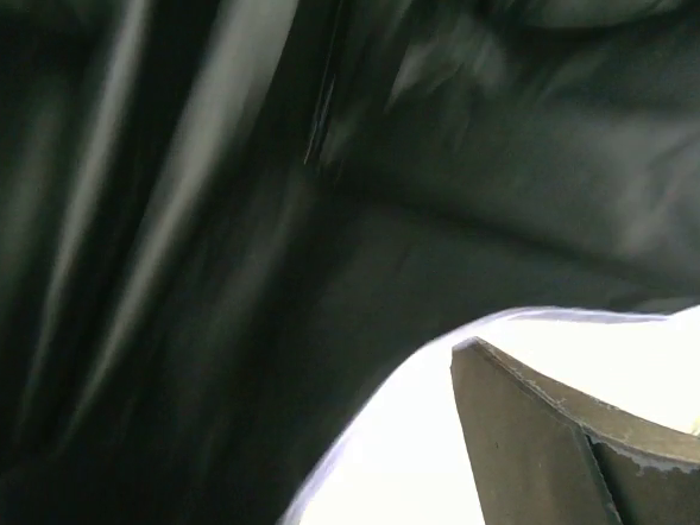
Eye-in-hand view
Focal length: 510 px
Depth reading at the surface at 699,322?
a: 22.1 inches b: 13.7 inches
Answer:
b
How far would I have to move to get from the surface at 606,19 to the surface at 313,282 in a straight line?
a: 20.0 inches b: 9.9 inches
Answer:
b
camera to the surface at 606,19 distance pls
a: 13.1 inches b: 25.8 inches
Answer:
a
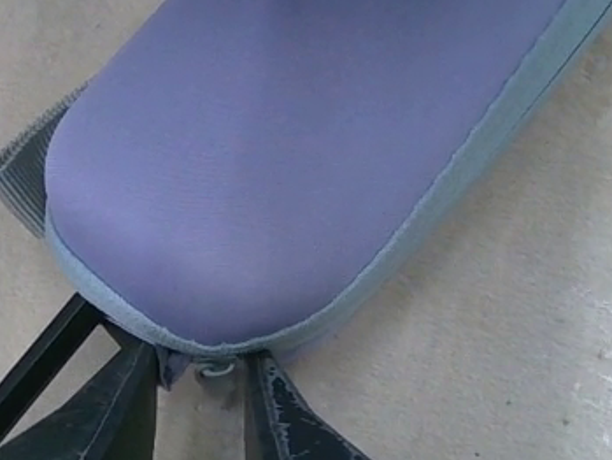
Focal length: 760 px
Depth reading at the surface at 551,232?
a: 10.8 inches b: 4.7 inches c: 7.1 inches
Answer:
c
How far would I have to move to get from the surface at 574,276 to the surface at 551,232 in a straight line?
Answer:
0.4 inches
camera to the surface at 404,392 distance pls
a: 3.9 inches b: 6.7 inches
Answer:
b
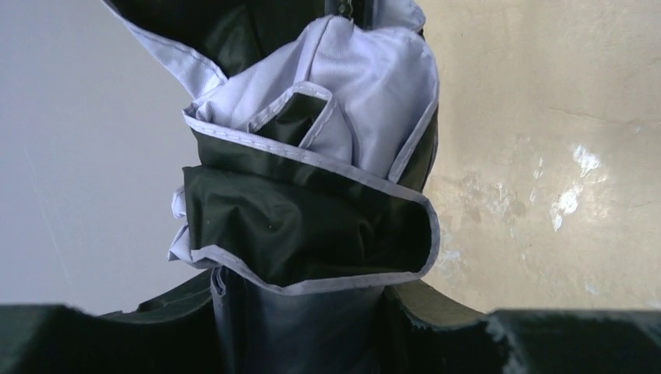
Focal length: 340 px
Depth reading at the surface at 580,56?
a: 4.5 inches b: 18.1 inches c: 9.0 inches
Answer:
c
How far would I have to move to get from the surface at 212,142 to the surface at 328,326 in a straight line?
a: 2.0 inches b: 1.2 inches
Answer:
a
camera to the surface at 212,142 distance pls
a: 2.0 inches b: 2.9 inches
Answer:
b
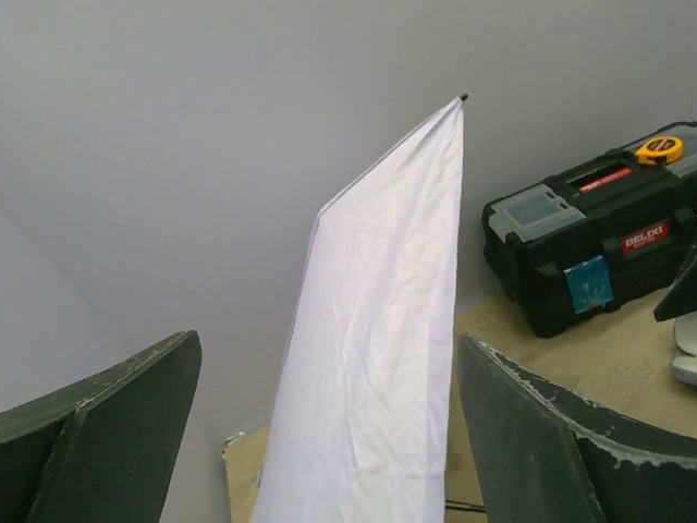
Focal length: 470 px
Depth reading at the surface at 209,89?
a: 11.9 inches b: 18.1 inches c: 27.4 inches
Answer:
c
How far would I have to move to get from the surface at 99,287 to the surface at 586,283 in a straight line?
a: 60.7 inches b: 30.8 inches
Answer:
b
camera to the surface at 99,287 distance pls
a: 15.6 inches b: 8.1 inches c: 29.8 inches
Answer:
c
